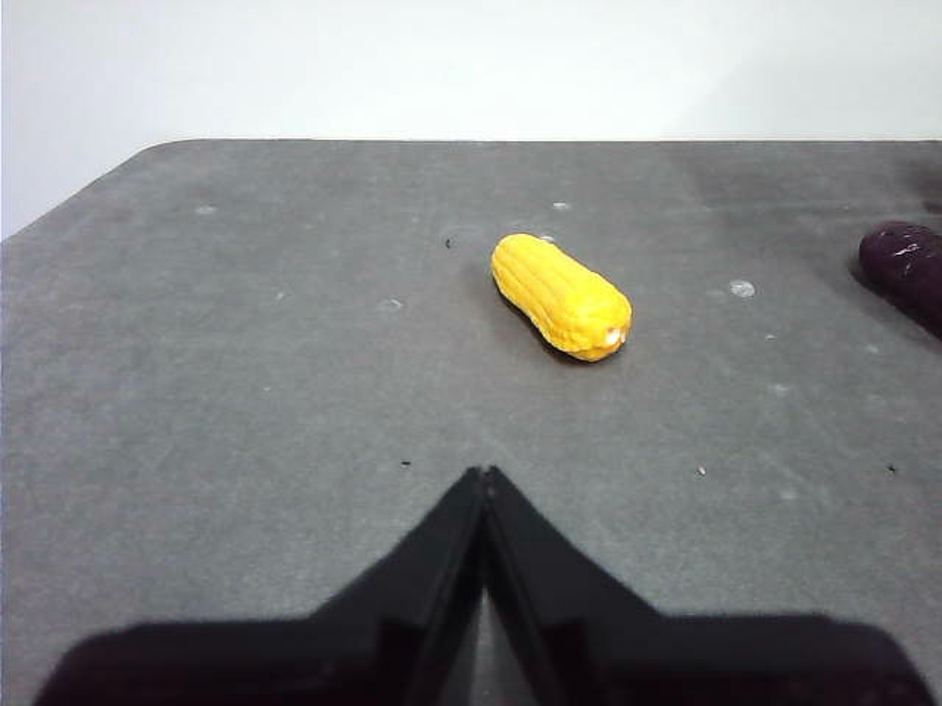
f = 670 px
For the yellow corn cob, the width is 0.048 m.
